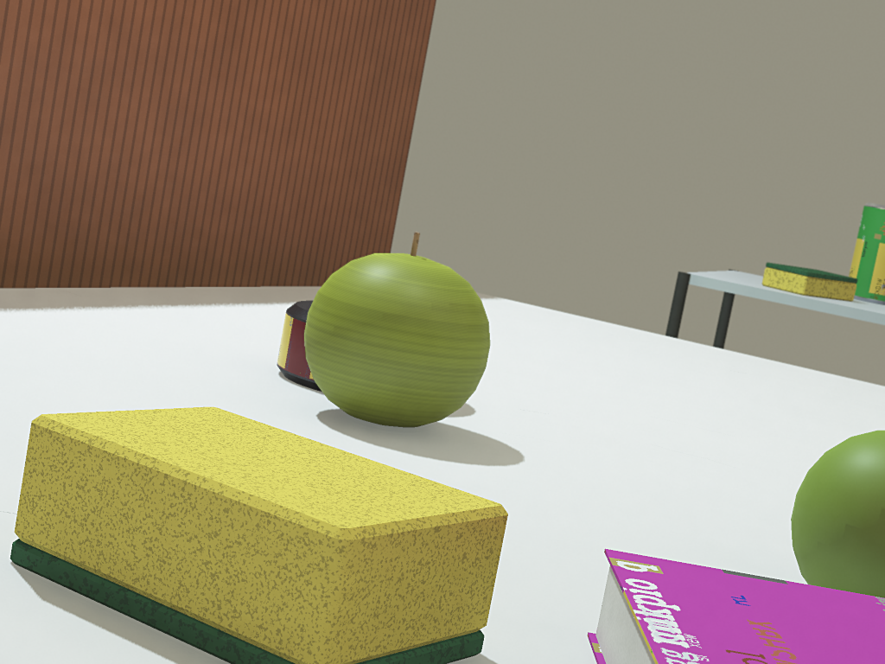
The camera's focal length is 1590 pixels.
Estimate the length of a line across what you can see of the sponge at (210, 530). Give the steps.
Physical size: about 12.3 cm
Opposite edges: (24, 467), (486, 624)
Apparent size = sqrt((486 - 24)^2 + (624 - 467)^2) = 488 px
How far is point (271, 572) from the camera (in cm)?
35.5
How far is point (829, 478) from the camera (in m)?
0.489
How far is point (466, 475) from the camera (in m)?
0.617
